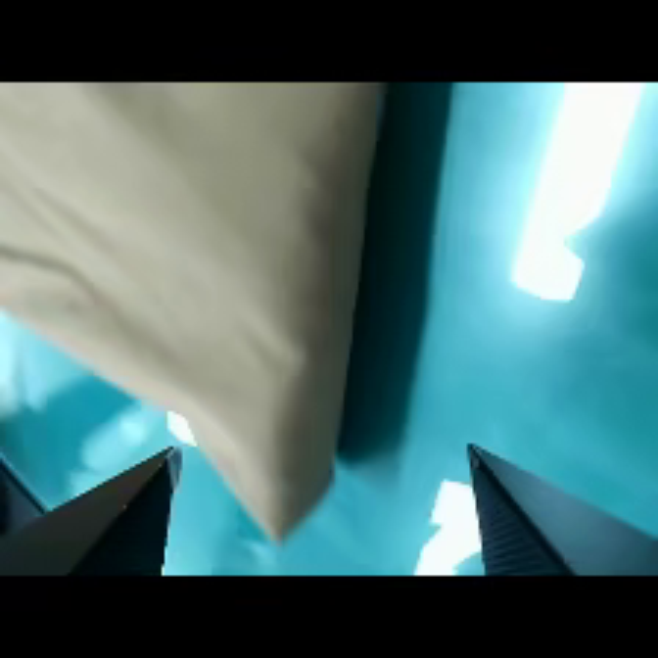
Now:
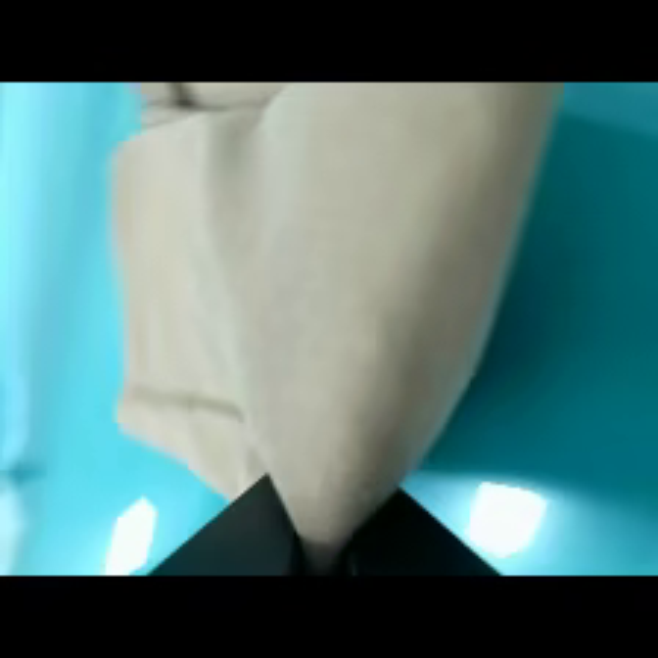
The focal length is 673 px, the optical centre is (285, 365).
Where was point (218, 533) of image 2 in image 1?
on the gripper
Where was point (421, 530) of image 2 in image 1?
on the gripper
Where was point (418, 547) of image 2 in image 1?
on the gripper
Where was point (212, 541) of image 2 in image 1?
on the gripper
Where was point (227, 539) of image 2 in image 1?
on the gripper
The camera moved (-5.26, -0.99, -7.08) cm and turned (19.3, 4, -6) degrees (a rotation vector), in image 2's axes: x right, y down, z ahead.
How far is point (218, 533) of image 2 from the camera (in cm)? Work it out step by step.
In image 1: it moves with the camera, so can't triangulate
Estimated depth ~ 11.7 cm
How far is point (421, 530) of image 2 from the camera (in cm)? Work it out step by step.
In image 1: it moves with the camera, so can't triangulate
Estimated depth ~ 12.2 cm
